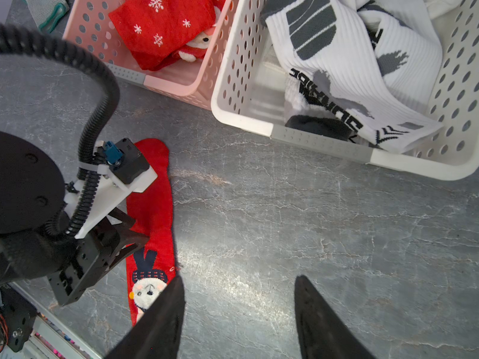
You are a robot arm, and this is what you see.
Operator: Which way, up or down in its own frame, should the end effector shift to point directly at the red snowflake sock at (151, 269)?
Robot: down
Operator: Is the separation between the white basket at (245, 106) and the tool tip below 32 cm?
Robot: yes
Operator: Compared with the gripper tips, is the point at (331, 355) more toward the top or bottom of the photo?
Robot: bottom
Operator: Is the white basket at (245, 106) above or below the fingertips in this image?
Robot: above
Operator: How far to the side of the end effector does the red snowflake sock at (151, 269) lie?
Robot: left: 12.4 cm
